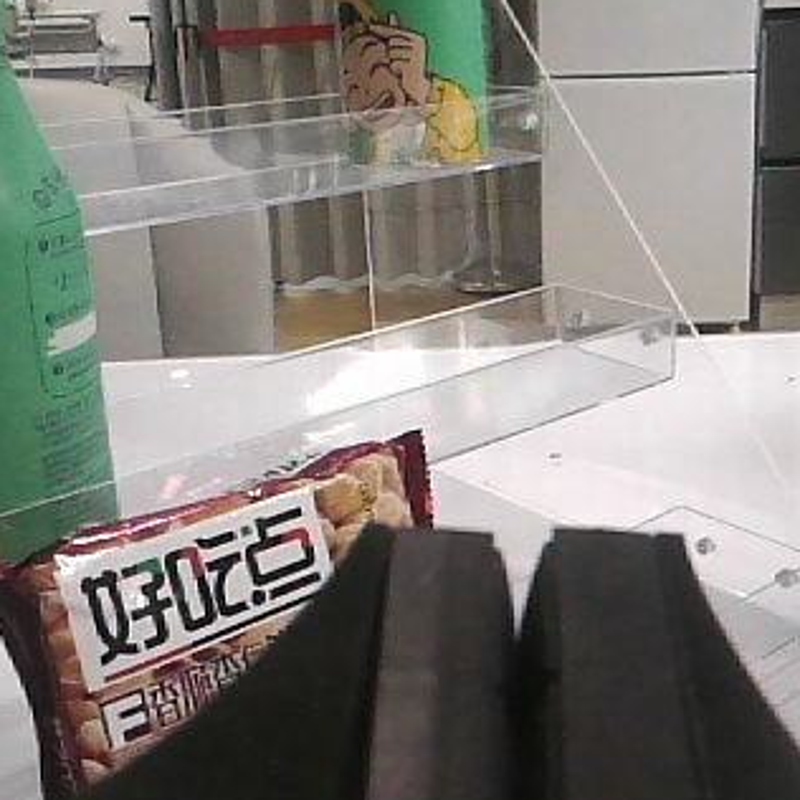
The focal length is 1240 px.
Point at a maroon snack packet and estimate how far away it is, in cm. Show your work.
Pixel: (143, 613)
Edges: (24, 685), (432, 512)
Span in the image = √((432 − 24)² + (685 − 512)²) = 443 px
Real span ≈ 13.5 cm
Distance from the camera = focal length × real span / span in the image = 1240 × 13.5 / 443 = 37.8 cm
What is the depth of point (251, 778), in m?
0.075
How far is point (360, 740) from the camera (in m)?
0.082
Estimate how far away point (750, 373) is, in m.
0.865
